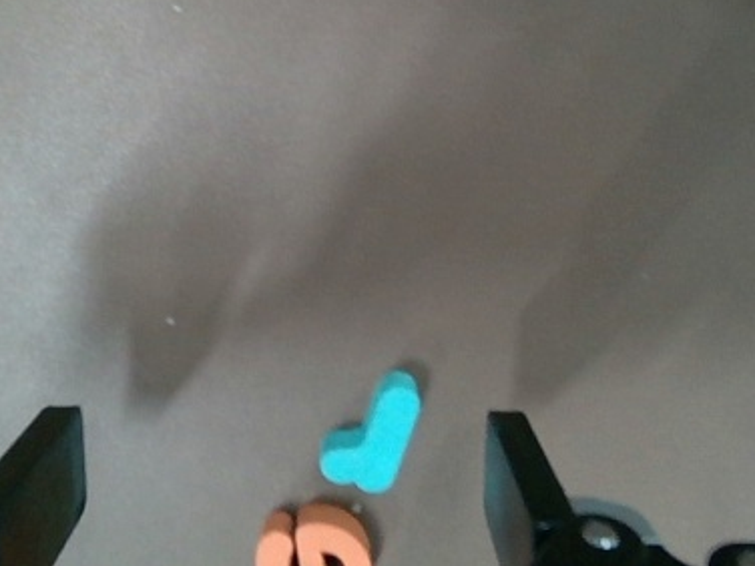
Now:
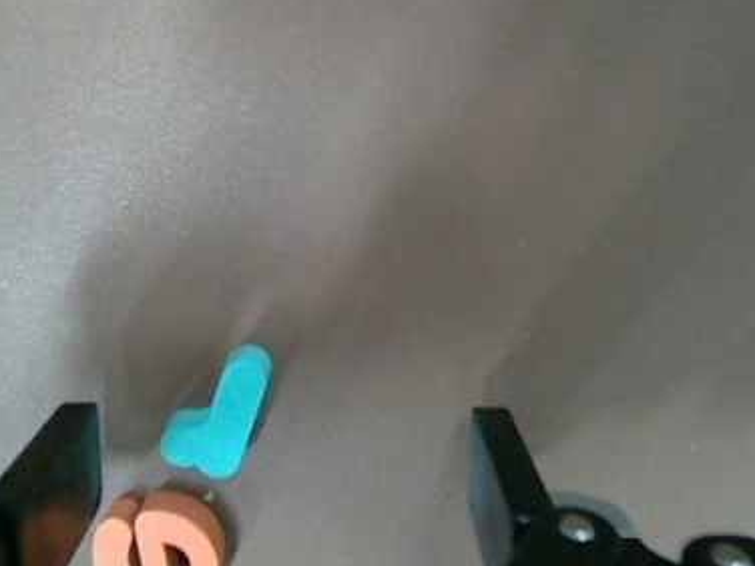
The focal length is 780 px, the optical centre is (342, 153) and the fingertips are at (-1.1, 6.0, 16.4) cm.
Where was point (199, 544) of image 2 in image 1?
[354, 552]
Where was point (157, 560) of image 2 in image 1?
out of view
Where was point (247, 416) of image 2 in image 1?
[402, 438]
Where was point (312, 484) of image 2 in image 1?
[434, 495]
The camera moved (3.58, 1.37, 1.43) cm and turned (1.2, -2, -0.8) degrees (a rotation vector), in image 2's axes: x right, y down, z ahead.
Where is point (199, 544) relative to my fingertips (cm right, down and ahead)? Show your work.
Same point in image 1: (354, 552)
Lens distortion: small
Corrected for the turn = (354, 552) rotated by (-1.2, 2, 0.8) degrees = (376, 574)
Disparity in x = 376 - 199 = 177 px
Pixels from centre = 376 - 342 = 34 px
Depth = (focal length * move right - pixels from centre * move ahead) / disparity = (780 * 3.58 - 34 * 1.43) / 177 = (2792.4 - 48.62) / 177 = 2743.78 / 177 = 15.5 cm
Right of the camera = (x - centre x) * depth / focal length = (199 - 342) * 15.5 / 780 = -2.8 cm
Down from the camera = (y - centre y) * depth / focal length = (544 - 153) * 15.5 / 780 = 7.8 cm
From the fingertips = (right, down, depth) - fingertips = (-2.8, 7.8, 15.5) - (-1.1, 6.0, 16.4) = (-1.7, 1.8, -0.9) cm
Would closing now pinch that exact spot? maybe
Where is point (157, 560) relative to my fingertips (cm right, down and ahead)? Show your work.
Same point in image 1: out of view, so can't triangulate
Depth by eye: about 15.5 cm
Right of the camera = (x - centre x) * depth / focal length = (157 - 342) * 15.5 / 780 = -3.7 cm
Down from the camera = (y - centre y) * depth / focal length = (560 - 153) * 15.5 / 780 = 8.1 cm
From the fingertips = (right, down, depth) - fingertips = (-3.7, 8.1, 15.5) - (-1.1, 6.0, 16.4) = (-2.6, 2.1, -0.9) cm
Would closing now pinch that exact spot? no
